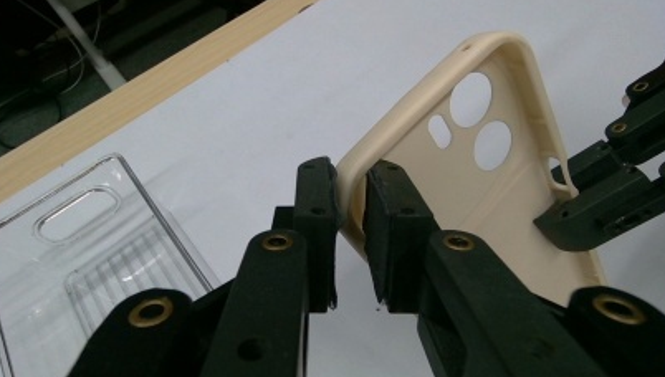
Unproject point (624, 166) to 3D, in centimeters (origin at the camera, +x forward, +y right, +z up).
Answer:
(13.6, 10.9, 0.8)

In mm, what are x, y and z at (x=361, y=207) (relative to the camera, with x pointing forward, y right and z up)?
(101, 8, -5)

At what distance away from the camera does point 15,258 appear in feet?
0.945

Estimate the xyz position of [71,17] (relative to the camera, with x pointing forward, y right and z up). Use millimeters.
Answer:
(1295, -960, 631)

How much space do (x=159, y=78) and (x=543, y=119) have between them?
1.430 feet

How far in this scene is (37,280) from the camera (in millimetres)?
274

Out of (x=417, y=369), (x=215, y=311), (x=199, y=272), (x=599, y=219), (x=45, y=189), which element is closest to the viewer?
(x=215, y=311)

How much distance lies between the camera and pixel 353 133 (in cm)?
32.5

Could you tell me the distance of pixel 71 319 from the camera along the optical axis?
0.829 ft

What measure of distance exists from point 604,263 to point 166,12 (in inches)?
76.74

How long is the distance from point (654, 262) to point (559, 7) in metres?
0.291

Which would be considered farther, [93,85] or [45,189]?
[93,85]

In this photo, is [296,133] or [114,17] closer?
[296,133]

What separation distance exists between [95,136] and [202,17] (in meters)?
1.472

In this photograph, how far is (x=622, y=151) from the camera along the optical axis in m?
0.151

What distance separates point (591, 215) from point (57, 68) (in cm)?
196.0

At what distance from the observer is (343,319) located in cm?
23.6

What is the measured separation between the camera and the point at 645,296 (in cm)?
22.6

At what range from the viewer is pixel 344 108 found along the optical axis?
1.125ft

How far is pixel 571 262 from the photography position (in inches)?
6.17

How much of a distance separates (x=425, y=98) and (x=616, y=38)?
0.384 meters

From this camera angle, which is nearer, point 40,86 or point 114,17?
point 40,86

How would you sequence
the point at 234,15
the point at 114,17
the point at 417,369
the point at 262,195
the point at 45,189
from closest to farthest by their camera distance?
1. the point at 417,369
2. the point at 262,195
3. the point at 45,189
4. the point at 234,15
5. the point at 114,17
